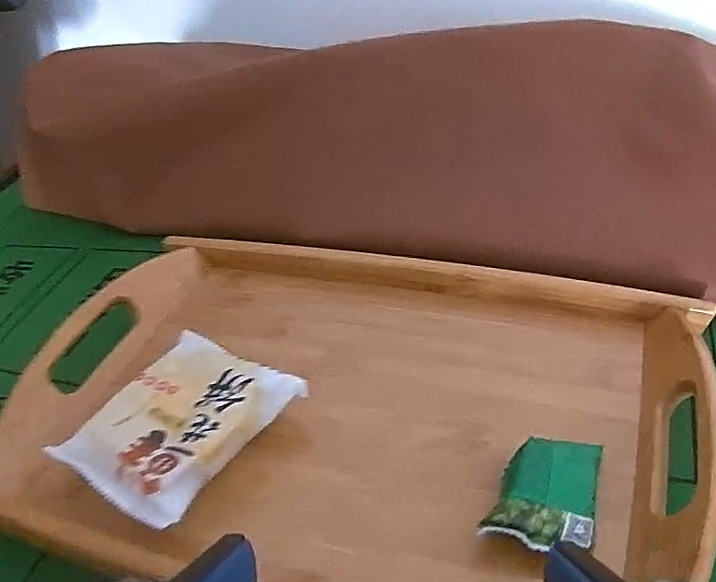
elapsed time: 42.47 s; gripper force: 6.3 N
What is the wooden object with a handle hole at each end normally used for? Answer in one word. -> Carrying
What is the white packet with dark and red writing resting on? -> It is resting on the wooden tray.
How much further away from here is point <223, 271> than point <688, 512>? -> 0.236 m
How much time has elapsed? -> 42.47 s
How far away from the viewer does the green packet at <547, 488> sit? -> 0.278 m
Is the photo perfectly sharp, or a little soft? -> It is a little soft, with some blur in the fine detail.
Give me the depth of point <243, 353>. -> 0.407 m
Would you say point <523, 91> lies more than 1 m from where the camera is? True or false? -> False
